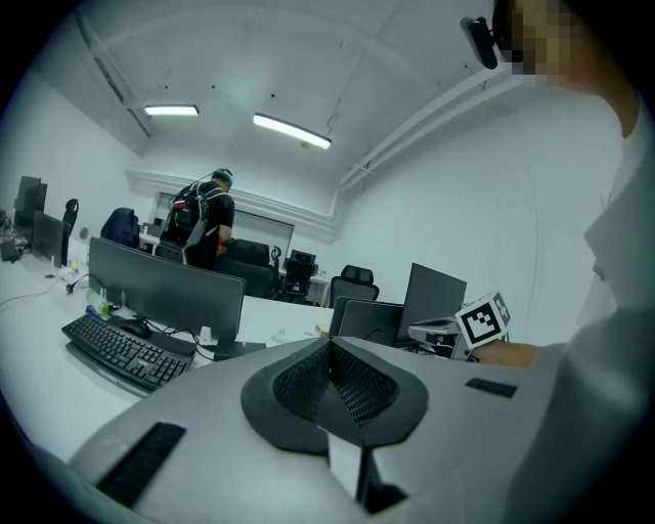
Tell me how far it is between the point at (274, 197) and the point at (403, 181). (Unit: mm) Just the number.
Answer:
2350
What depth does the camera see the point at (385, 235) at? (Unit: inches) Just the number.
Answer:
83
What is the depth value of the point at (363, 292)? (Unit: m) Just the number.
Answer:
1.58
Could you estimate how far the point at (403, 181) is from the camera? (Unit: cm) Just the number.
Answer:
193
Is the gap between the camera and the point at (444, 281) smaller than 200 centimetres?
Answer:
yes
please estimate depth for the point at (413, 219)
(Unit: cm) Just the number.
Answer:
166
